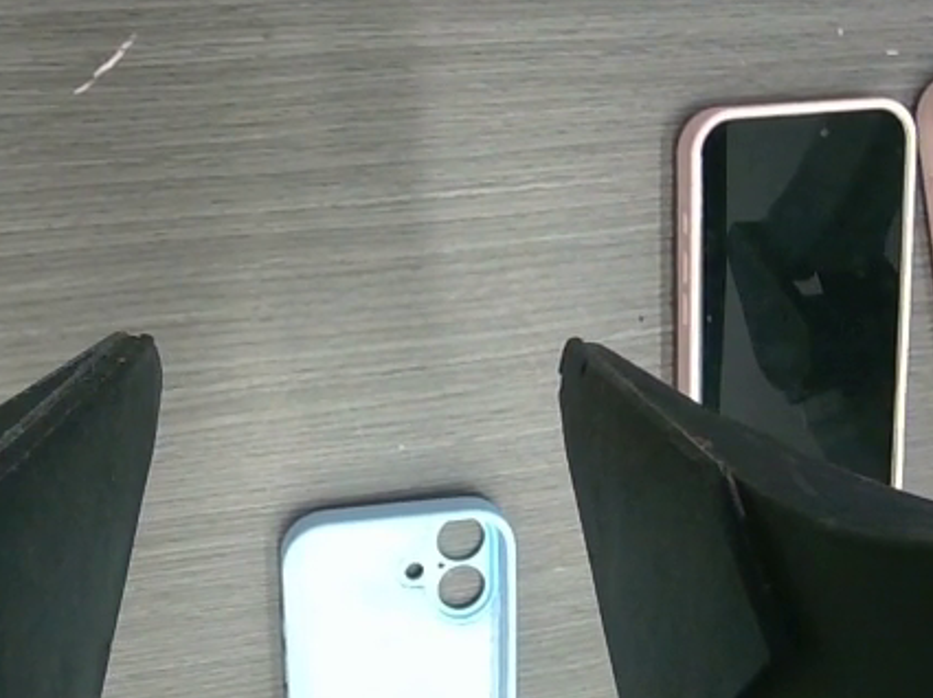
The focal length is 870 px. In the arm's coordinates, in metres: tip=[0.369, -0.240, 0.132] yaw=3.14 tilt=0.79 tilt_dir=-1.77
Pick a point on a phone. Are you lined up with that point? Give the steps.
Phone: pixel (398, 591)
Spot straight below the gripper: (287, 275)
Gap right in the picture ~ 0.036 m
Gap up in the picture ~ -0.105 m
Picture right, in the arm's axes = (cos(yaw), sin(yaw)) = (cos(3.14), sin(3.14)) = (-1.000, 0.002)
Picture up, in the arm's axes = (-sin(yaw), cos(yaw)) = (-0.002, -1.000)
Move = gap right * picture right + gap up * picture up = 0.036 * (-1.000, 0.002) + (-0.105) * (-0.002, -1.000) = (-0.036, 0.105) m
New position = tip + move = (0.369, -0.240) + (-0.036, 0.105) = (0.333, -0.135) m
Length of the move = sqrt((-0.036)**2 + 0.105**2) = 0.111 m
Lined up (within 0.02 m)? 0.111 >= 0.02, so no
